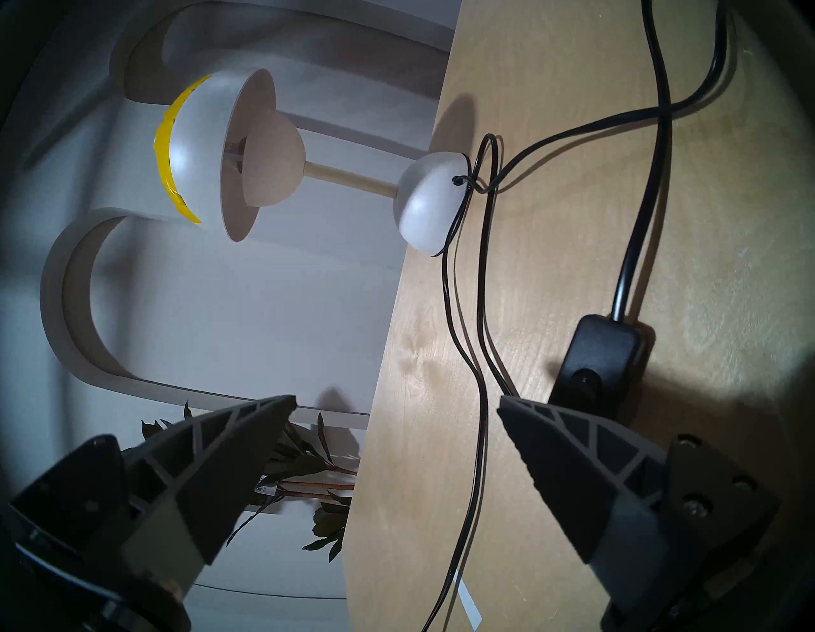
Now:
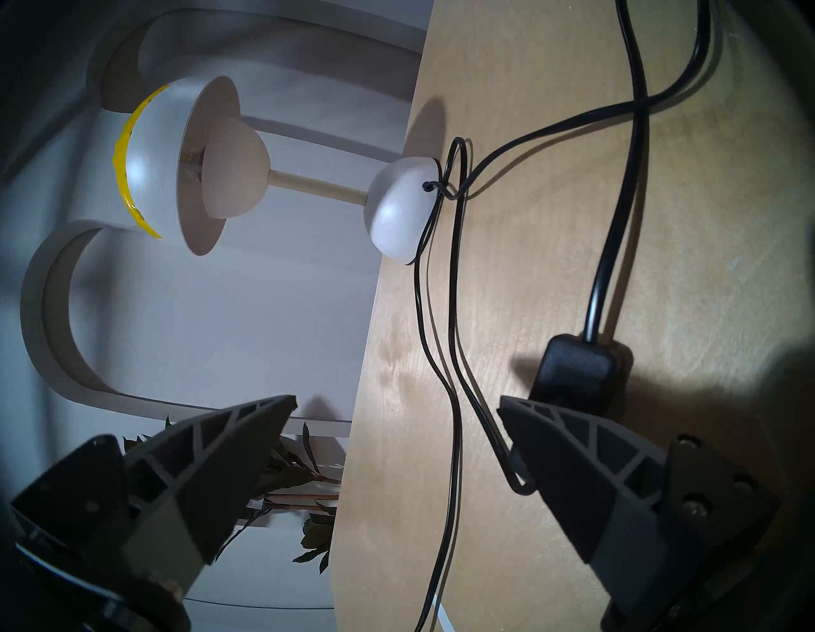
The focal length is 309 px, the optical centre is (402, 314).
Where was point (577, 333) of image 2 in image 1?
[605, 314]
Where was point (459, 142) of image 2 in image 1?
[490, 138]
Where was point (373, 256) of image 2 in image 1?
[395, 251]
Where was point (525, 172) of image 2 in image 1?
[556, 168]
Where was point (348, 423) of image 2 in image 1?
[363, 414]
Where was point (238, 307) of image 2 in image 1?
[259, 297]
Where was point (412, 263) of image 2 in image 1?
[439, 254]
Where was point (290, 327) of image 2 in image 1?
[308, 318]
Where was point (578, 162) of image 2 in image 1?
[608, 160]
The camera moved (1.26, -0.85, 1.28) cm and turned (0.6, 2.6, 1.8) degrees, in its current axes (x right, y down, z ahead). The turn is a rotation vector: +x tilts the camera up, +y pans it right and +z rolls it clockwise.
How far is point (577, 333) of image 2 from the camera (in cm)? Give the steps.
Match in image 1: (605, 314)
Lens distortion: too large to triangulate
Estimated depth ~ 12.4 cm
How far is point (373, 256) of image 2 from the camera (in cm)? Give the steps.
Match in image 1: (395, 251)
Lens distortion: small
Corrected for the turn = (395, 251) rotated by (-0.6, -2.6, -1.8) degrees = (379, 255)
Shift in x = 379 - 373 = 6 px, too small to triangulate
Estimated depth ~ 149.3 cm
